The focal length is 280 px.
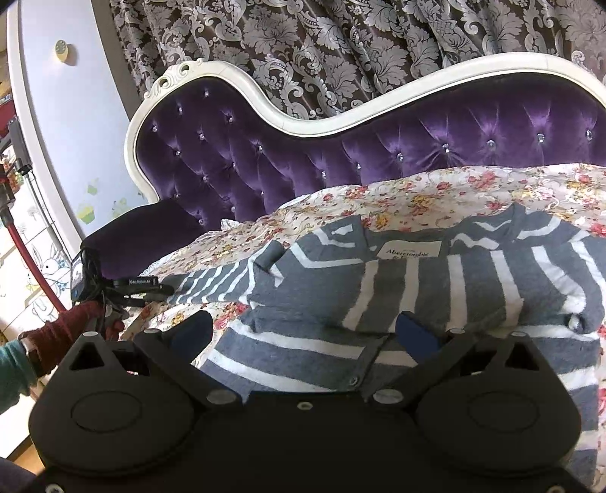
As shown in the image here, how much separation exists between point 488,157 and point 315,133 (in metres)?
0.381

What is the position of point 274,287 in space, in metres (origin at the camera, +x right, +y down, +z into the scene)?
(-0.036, 0.045, 0.310)

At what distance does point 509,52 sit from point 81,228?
3.943 ft

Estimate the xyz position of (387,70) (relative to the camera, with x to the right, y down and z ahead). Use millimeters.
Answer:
(160, -347, 465)

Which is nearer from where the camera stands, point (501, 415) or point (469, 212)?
point (501, 415)

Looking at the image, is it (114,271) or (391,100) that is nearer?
(391,100)

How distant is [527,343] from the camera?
0.217ft

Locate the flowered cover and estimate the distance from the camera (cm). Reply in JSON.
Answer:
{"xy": [416, 193], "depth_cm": 43.6}

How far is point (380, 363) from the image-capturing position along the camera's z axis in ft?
0.564

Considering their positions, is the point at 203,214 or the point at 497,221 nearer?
the point at 497,221

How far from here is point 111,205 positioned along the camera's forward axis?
79.1cm

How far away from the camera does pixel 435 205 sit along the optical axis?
0.367m

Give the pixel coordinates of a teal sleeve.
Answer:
(11, 375)

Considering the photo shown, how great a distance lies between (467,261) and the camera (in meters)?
0.215

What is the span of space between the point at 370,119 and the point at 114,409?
58.6 cm

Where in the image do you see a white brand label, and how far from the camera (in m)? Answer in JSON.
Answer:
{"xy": [409, 251], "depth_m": 0.285}

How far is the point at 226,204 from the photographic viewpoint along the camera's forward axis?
0.770 meters

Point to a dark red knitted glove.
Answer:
[64,334]

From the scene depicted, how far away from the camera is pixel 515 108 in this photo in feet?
1.060

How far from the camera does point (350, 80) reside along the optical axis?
517 mm

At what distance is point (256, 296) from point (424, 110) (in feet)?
1.375
